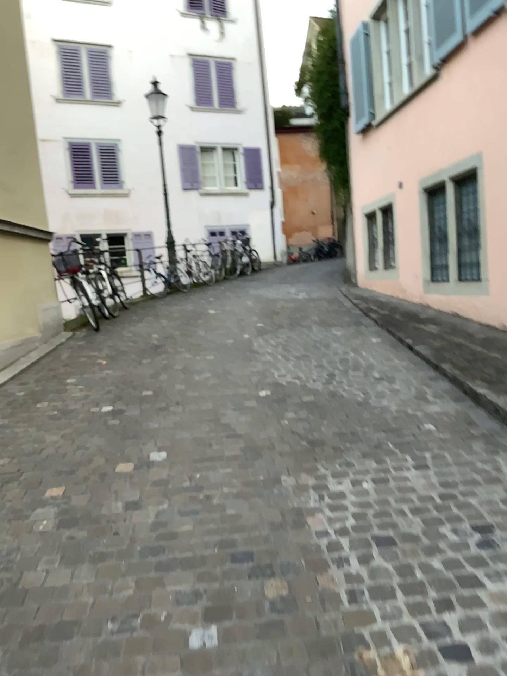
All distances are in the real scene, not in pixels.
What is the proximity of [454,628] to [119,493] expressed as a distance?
1.64 m

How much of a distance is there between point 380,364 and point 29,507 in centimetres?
300

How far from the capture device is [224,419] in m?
3.76

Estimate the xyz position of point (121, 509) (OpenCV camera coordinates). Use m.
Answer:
(-0.61, 0.83, 2.63)

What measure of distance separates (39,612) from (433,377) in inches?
130

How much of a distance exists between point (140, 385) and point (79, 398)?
19.5 inches

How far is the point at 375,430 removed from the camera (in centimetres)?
342

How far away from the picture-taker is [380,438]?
3.30m

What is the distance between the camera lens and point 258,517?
2518 millimetres

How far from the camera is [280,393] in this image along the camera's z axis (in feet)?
13.9

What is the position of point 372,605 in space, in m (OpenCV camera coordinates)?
(0.41, 0.93, 1.93)

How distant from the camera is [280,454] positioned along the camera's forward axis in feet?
10.4

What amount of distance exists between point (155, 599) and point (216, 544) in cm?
38

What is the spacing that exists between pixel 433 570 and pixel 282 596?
566 millimetres

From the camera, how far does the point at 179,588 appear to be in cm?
207

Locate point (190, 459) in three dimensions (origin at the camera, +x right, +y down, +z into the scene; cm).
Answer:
(-35, 72, 316)

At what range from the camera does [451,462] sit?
2920 millimetres

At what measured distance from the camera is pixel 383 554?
2193 millimetres
